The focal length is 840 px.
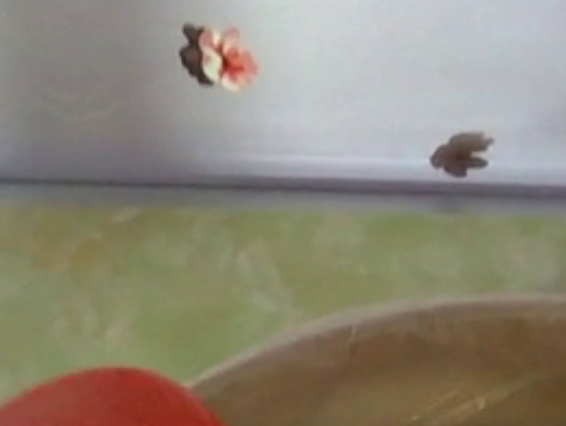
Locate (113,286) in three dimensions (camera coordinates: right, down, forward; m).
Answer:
(-0.094, 0.041, 0.473)

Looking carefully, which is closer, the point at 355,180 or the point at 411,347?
the point at 411,347

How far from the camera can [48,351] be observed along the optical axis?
0.457 meters

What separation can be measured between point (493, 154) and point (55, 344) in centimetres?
26.2

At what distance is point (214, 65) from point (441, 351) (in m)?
0.294

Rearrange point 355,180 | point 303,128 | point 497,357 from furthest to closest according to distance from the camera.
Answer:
1. point 355,180
2. point 303,128
3. point 497,357

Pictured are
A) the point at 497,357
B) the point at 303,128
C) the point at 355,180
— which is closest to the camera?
the point at 497,357

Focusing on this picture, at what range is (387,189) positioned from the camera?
0.499 metres

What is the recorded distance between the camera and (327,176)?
1.631ft

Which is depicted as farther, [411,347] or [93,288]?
[93,288]

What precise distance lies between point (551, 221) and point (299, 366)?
34.4 centimetres

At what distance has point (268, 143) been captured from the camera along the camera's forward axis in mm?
481

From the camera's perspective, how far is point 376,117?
45.1 centimetres

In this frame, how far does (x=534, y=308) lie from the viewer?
0.152 m

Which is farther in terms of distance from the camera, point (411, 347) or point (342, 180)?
point (342, 180)

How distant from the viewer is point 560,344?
0.503ft

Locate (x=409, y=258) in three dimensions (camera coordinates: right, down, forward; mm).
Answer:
(71, 26, 465)

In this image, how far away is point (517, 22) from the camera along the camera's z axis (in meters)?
0.384

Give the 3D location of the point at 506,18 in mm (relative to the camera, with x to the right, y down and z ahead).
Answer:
(101, -87, 382)

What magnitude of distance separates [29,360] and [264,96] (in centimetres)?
18.8

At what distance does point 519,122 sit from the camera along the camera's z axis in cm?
44.3

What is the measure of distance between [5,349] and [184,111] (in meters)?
0.161

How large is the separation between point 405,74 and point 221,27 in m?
0.092
